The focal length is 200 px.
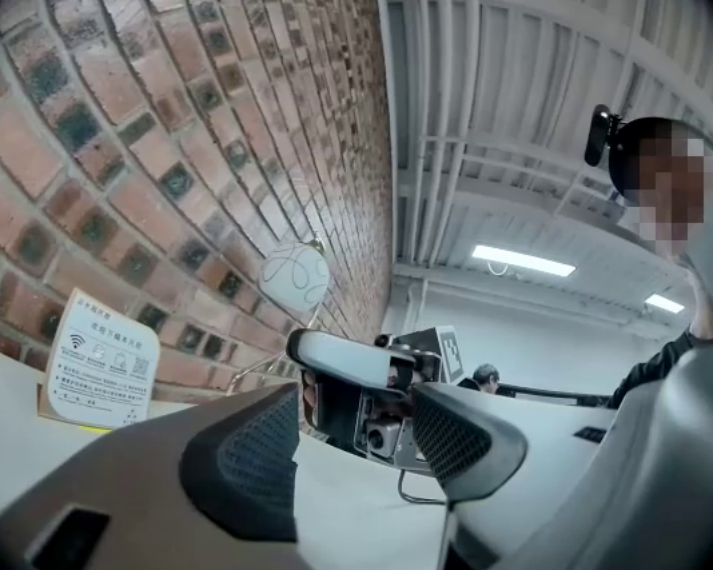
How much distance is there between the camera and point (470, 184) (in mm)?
1765

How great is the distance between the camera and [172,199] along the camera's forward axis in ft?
0.692

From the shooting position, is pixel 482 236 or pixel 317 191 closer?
pixel 317 191

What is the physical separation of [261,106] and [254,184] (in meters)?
0.161

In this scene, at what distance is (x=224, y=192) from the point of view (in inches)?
11.51

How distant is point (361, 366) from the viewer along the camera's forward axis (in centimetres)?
14.5

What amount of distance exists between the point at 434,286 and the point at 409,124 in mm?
2205

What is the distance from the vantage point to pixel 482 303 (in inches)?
119.55

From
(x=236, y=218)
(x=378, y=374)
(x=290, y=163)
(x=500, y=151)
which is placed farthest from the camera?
(x=500, y=151)

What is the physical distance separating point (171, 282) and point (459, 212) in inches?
106.35

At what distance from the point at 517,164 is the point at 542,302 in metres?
2.236

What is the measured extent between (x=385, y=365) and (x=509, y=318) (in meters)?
3.712

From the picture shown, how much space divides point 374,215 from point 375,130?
20.21 inches

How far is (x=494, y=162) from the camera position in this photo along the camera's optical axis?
138.1 centimetres

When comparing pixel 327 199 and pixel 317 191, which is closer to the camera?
pixel 317 191

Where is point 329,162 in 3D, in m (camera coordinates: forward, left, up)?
(0.585, 0.088, 0.396)

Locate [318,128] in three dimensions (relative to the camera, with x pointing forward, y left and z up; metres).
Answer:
(0.478, 0.107, 0.442)

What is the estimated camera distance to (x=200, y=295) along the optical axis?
0.967 feet

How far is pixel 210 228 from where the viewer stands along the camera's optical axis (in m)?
0.285

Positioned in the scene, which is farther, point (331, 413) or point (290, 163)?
point (290, 163)

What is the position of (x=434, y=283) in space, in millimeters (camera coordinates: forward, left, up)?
(2977, -1197, 18)

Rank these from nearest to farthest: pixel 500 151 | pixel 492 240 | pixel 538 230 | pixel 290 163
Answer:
pixel 290 163 < pixel 500 151 < pixel 538 230 < pixel 492 240

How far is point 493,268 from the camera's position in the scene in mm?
2712
